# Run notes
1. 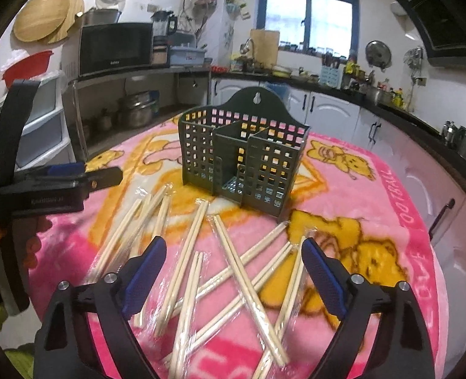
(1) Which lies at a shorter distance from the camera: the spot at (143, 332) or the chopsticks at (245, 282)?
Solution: spot at (143, 332)
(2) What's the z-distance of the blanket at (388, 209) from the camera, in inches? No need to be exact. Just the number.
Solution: 11
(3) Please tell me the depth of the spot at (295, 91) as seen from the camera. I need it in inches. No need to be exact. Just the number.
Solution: 48
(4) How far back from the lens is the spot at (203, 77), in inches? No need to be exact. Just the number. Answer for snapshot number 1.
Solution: 55
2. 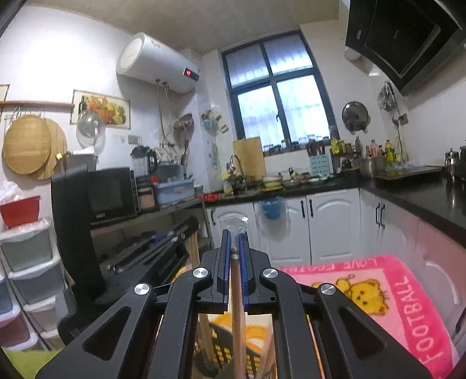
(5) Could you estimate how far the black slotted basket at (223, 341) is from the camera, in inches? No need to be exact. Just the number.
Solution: 7
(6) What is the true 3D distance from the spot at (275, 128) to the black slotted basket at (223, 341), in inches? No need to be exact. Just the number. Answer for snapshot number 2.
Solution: 81
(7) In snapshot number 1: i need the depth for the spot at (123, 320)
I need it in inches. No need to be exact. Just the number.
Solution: 2
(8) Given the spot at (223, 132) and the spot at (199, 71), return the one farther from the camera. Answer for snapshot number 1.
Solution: spot at (199, 71)
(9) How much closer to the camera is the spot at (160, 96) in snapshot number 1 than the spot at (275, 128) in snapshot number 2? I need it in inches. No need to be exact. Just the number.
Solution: 22
